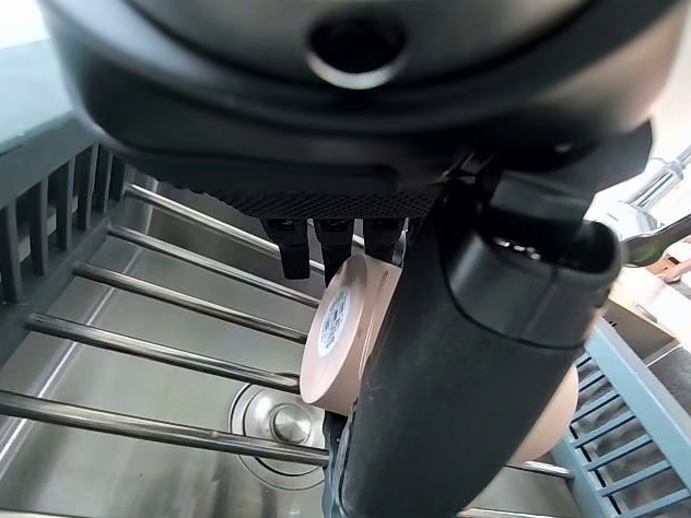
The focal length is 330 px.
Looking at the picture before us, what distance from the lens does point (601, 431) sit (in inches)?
9.12

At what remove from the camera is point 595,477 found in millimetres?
223

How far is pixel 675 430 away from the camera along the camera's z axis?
7.52 inches

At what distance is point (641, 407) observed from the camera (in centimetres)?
21.3

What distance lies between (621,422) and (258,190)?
0.294 meters

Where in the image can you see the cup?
(340, 332)

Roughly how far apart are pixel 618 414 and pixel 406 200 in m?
0.269

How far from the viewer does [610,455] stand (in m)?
0.220

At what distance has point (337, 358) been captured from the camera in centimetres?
12.5

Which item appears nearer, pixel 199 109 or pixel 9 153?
pixel 199 109

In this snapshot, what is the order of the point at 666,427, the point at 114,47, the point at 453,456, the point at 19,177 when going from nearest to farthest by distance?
1. the point at 114,47
2. the point at 453,456
3. the point at 19,177
4. the point at 666,427

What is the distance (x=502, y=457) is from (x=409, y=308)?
4.0 cm

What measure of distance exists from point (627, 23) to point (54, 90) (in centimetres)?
15.8

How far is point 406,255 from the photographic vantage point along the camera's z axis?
7.7 cm

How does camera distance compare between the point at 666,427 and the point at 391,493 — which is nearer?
the point at 391,493

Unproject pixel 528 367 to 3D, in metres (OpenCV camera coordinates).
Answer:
(0.034, 0.020, 0.058)

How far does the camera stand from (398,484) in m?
0.080

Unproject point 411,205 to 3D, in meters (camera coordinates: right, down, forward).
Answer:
(0.016, -0.012, 0.078)
